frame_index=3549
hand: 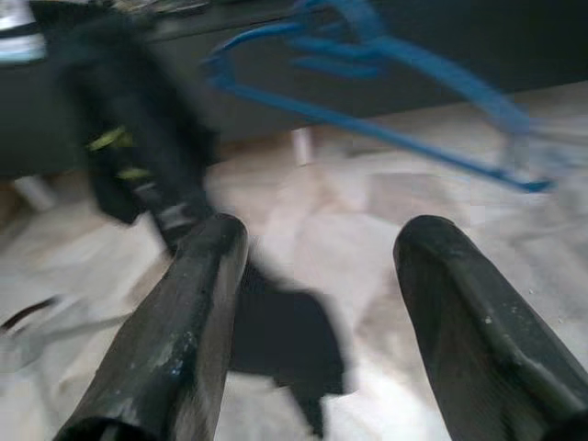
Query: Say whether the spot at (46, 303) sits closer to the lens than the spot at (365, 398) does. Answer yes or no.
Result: No.
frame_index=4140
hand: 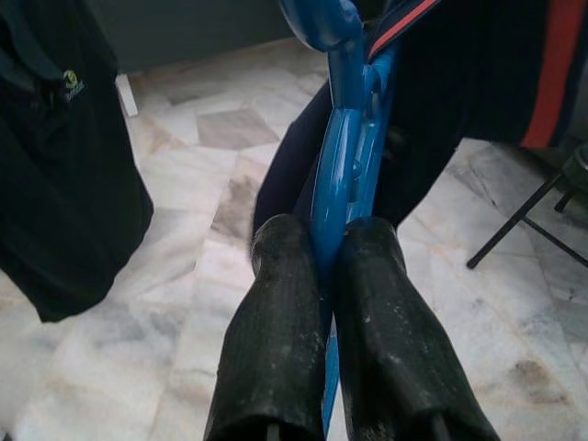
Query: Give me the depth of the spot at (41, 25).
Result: 47.9 centimeters.
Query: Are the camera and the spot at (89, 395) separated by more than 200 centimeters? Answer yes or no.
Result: No.
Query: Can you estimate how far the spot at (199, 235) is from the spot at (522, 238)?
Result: 92.4 centimeters.
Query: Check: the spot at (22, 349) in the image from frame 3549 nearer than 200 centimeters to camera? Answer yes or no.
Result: Yes.
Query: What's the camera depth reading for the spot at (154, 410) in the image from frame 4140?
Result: 73.8 centimeters.
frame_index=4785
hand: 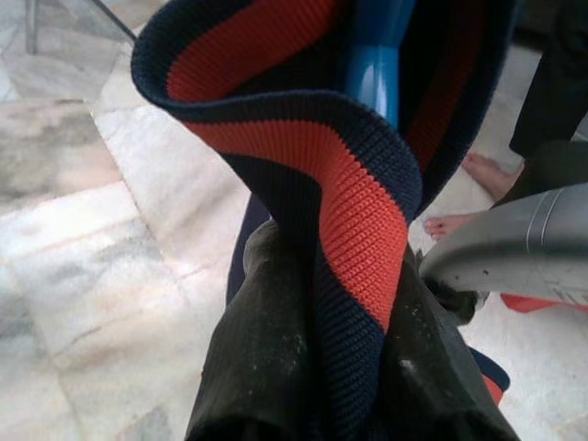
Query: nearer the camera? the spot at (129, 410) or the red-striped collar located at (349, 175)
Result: The red-striped collar located at (349, 175).
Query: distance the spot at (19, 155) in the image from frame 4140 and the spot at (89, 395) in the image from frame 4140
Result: 52.2 centimeters.
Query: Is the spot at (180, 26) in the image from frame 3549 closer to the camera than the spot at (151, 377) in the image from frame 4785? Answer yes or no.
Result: No.
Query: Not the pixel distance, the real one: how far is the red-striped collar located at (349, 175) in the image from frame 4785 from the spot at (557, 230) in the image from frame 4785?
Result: 29.8 centimeters.
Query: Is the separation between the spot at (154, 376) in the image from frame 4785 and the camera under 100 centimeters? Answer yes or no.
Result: Yes.
